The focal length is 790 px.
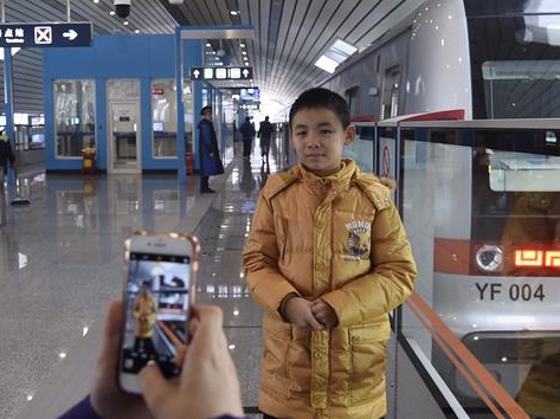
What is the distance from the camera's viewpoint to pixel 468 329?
3119 mm

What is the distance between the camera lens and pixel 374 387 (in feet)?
8.04

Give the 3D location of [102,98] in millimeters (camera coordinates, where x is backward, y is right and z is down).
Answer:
(-21282, -4738, -2938)

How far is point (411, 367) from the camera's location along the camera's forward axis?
130 inches

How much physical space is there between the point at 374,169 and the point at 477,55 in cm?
105

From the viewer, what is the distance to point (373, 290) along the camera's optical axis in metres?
2.34

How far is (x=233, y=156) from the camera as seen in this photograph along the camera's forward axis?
34.2 meters

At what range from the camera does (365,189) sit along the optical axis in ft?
7.96

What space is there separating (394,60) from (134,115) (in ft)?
50.8

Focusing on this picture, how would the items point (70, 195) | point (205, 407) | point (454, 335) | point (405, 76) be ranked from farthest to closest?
point (70, 195)
point (405, 76)
point (454, 335)
point (205, 407)

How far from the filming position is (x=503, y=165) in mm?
2774

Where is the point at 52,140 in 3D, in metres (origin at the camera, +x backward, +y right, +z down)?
(-21.30, -6.08, -1.84)

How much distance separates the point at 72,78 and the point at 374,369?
20.4 m

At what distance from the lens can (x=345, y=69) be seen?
11162 mm

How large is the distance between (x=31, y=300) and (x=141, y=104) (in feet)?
50.7

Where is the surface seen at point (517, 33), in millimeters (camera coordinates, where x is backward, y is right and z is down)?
(-4988, 1492, -1098)

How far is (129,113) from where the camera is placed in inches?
840

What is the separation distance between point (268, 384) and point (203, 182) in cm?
1425

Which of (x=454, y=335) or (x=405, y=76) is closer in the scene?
(x=454, y=335)

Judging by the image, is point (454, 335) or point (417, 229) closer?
point (454, 335)

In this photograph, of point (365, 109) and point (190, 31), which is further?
point (190, 31)

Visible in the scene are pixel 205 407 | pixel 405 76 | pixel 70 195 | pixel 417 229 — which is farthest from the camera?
pixel 70 195

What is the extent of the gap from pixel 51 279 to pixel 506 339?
501 cm
